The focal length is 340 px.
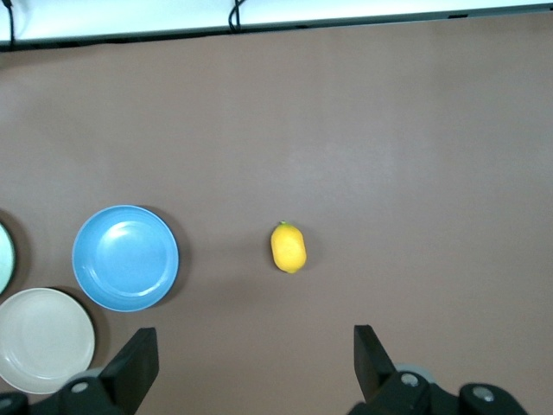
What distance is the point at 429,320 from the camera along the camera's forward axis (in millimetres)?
626

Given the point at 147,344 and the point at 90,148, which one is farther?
the point at 90,148

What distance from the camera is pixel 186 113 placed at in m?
0.634

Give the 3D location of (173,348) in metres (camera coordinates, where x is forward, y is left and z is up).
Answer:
(0.638, 0.202, -0.269)

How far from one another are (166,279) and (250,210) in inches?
7.96

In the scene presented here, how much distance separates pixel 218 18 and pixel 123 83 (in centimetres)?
21.8

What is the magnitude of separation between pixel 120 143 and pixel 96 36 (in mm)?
210

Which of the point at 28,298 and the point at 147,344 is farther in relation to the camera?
the point at 28,298

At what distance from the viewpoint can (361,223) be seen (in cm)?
62.8

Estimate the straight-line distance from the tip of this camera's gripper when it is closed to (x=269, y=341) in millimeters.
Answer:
509

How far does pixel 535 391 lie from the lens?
2.045ft

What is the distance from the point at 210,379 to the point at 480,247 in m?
0.570

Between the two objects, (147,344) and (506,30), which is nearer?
(147,344)

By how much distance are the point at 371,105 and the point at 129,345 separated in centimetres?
60.1

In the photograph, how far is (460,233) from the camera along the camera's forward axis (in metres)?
0.623

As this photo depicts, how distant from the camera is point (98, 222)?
2.047 ft

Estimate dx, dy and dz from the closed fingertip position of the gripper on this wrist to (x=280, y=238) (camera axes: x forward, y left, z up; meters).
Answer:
(0.414, -0.014, 0.009)

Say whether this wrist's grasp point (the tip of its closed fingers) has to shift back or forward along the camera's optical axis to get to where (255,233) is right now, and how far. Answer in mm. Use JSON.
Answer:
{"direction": "forward", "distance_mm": 469}

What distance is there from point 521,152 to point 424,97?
208mm

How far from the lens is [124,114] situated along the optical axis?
637 mm

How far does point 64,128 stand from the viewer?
64.0 centimetres

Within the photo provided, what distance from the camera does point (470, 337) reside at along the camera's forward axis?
62.5 centimetres

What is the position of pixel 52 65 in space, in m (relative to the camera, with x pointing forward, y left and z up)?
(0.639, 0.436, 0.277)

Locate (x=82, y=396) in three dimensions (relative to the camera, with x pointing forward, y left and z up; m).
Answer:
(0.099, 0.058, -0.056)

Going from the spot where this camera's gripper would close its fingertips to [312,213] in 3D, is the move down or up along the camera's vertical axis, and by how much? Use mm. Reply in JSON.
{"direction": "up", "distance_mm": 50}
